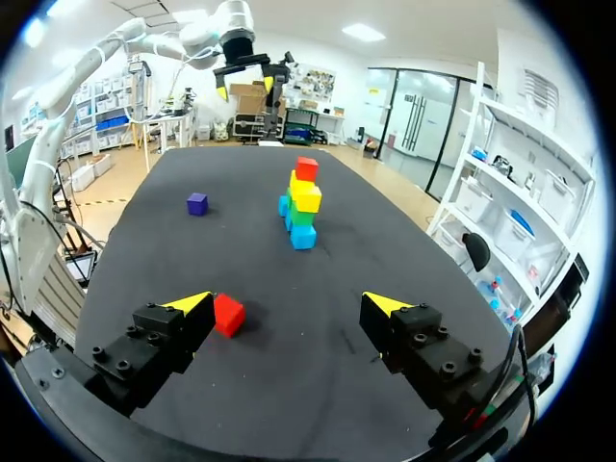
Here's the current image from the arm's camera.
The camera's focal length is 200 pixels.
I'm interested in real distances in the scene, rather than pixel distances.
A straight line from the spot at (275, 259) to the spot at (172, 74) would be 4.7m long.
